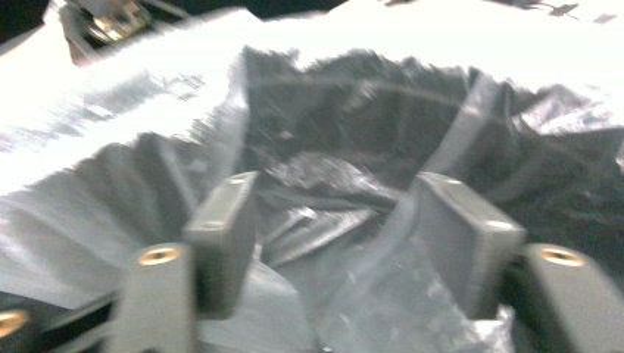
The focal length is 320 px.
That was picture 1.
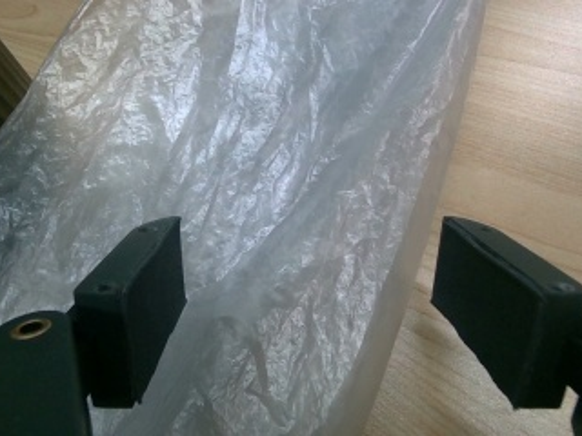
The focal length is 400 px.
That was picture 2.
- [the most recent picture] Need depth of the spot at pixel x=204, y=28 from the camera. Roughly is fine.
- about 18 centimeters
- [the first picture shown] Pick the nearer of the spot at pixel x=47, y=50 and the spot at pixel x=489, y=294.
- the spot at pixel x=489, y=294
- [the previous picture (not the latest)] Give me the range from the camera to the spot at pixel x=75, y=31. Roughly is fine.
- about 22 centimeters
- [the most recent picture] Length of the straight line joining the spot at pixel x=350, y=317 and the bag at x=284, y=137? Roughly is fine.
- about 7 centimeters
